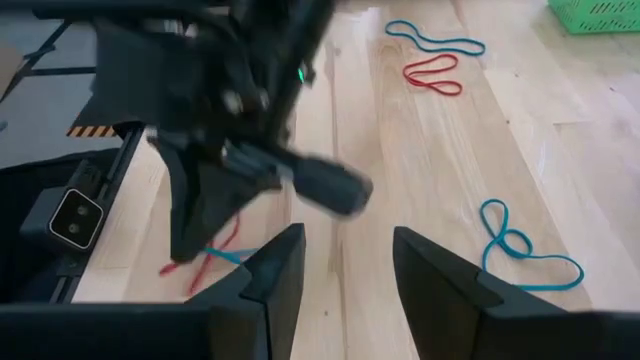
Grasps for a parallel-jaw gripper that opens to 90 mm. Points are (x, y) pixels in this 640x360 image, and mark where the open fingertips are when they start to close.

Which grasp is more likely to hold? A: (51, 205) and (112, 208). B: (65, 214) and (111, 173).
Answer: A

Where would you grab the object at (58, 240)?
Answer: [[60, 265], [105, 193]]

